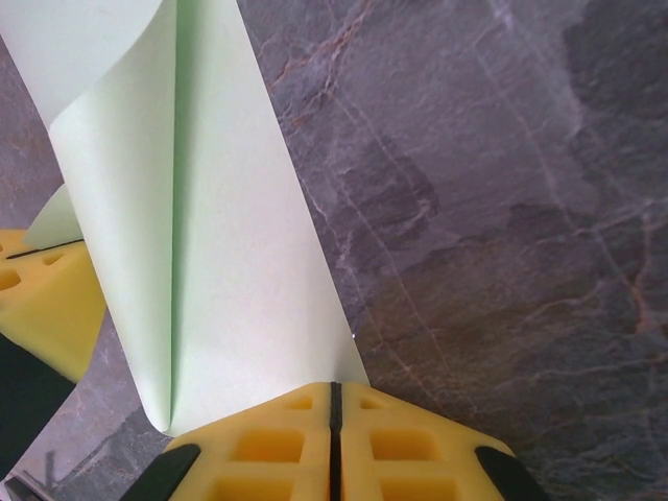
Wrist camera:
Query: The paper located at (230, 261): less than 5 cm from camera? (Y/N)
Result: N
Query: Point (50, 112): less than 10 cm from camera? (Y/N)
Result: N
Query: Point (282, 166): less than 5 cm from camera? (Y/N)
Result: N
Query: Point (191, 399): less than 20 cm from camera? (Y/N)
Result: Y
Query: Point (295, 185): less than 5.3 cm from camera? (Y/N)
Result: N
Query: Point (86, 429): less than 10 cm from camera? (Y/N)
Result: N
